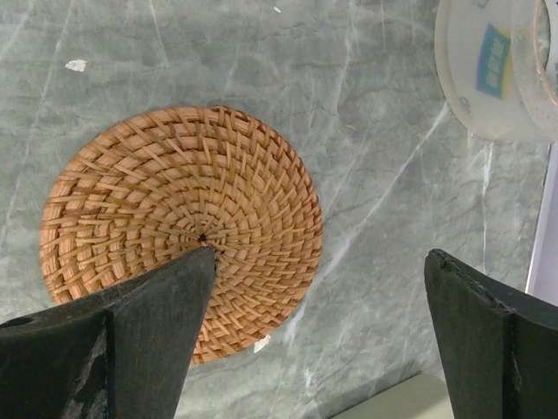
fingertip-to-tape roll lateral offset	9.6 cm right
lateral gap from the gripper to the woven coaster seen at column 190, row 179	4.8 cm left
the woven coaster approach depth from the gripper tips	1.9 cm
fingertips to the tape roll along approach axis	7.5 cm
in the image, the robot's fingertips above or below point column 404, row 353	above
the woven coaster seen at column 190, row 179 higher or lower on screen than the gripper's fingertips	higher
